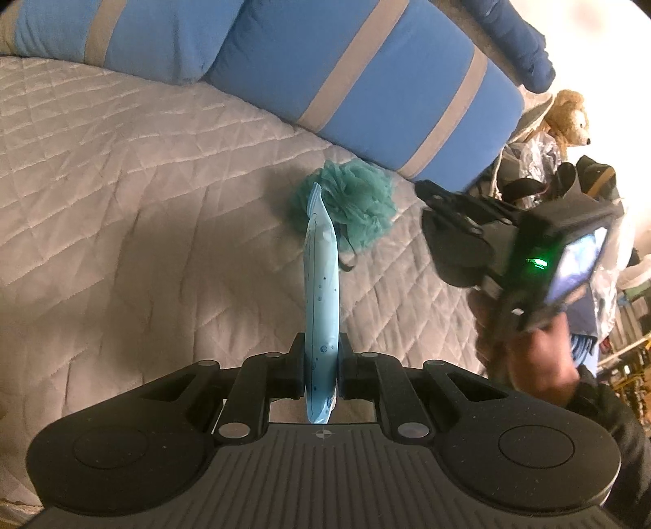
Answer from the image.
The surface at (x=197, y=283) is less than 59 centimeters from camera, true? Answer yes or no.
yes

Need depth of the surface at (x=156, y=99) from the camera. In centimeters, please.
approx. 31.4 centimeters

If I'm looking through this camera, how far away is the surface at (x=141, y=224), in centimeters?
approx. 23.4 centimeters

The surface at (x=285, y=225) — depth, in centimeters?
approx. 34.2 centimeters

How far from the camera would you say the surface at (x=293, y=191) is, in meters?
approx. 0.379 meters

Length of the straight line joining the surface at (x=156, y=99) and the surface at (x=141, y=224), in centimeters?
approx. 21.4 centimeters

